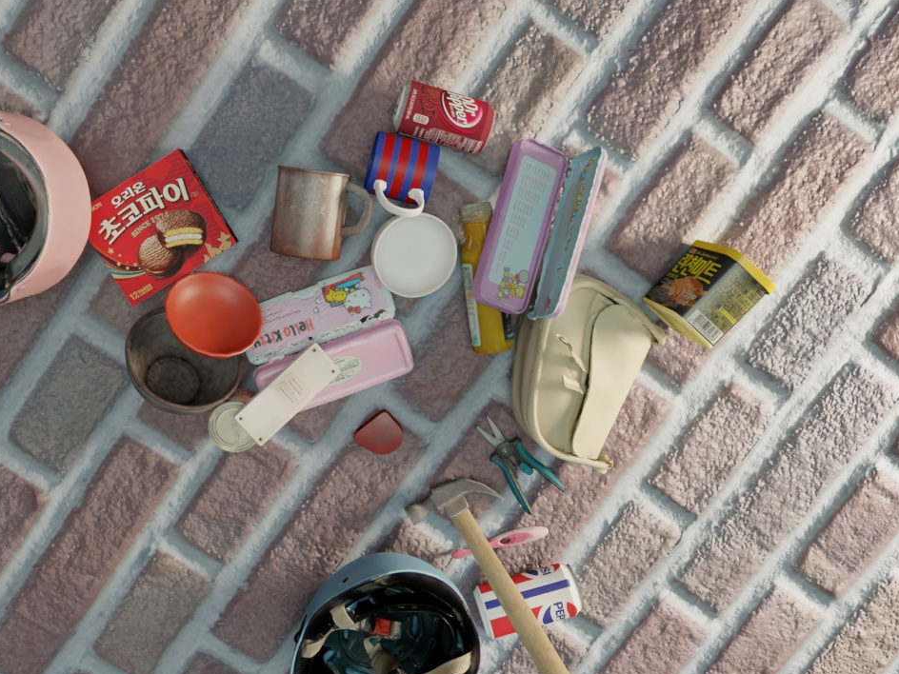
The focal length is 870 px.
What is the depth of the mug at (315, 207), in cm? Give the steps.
Edges: (272, 213), (371, 213)
Physical size parallel to the image plane ≈ 11.9 cm
Size in the image = 371 - 272 = 99 px
Depth = focal length * physical size / size in the image = 870 * 11.9 / 99 = 104.6 cm
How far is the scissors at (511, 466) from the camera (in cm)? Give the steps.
Edges: (488, 417), (531, 515)
Physical size parallel to the image plane ≈ 14.2 cm
Size in the image = sqrt((531 - 488)^2 + (515 - 417)^2) = 107 px
Depth = focal length * physical size / size in the image = 870 * 14.2 / 107 = 115.5 cm
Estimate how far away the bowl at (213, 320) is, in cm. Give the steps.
Edges: (165, 315), (262, 315)
Physical size parallel to the image plane ≈ 11.9 cm
Size in the image = 262 - 165 = 97 px
Depth = focal length * physical size / size in the image = 870 * 11.9 / 97 = 106.7 cm
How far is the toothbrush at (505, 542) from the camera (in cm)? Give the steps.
Edges: (451, 553), (548, 529)
Physical size parallel to the image plane ≈ 13.4 cm
Size in the image = sqrt((548 - 451)^2 + (553 - 529)^2) = 100 px
Depth = focal length * physical size / size in the image = 870 * 13.4 / 100 = 116.6 cm
